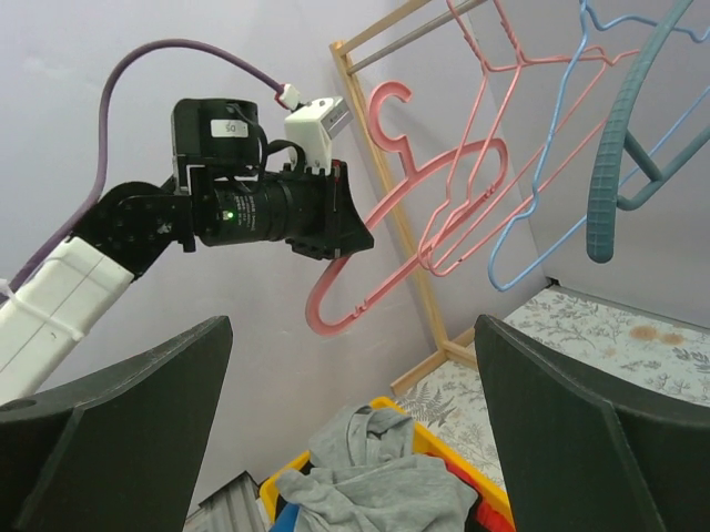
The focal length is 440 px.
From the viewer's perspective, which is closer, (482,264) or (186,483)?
(186,483)

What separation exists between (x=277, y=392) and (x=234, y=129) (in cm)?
55.1

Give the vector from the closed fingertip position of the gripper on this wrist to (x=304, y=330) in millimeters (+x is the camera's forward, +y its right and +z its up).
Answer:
(631, -90, -88)

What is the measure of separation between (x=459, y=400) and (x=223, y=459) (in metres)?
0.429

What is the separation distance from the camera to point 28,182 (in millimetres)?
581

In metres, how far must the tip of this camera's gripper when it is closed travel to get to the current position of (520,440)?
0.064

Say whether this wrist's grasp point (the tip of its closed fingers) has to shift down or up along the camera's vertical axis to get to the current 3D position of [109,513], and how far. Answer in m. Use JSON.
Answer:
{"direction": "down", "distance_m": 0.025}

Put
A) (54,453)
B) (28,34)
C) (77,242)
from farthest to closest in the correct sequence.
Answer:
1. (28,34)
2. (77,242)
3. (54,453)

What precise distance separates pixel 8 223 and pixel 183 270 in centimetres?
23.2

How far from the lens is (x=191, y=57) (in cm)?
62.3

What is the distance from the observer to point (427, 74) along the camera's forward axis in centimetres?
76.6

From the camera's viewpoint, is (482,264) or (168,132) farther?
(482,264)

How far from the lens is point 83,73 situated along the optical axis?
1.903 ft

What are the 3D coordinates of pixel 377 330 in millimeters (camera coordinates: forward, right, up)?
(839, 43, -115)

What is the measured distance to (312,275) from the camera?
0.764 metres

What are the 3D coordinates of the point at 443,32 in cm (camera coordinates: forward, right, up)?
(76.0, 15.4, 41.9)

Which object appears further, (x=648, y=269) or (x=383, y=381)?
(x=383, y=381)

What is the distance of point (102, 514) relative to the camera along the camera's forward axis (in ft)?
0.249

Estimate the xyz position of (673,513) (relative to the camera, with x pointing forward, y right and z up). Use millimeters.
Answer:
(60, 44, -34)

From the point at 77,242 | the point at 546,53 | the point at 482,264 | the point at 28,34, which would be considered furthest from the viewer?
the point at 482,264

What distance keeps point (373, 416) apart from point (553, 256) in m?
0.598

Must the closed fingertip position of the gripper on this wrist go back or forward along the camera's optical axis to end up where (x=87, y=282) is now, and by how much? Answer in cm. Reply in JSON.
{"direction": "forward", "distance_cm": 17.1}

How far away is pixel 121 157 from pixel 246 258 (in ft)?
0.761

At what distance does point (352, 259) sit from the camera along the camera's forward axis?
2.578 feet

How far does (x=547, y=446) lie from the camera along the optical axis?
3.66 inches

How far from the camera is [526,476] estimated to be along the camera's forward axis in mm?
104

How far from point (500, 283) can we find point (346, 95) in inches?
19.76
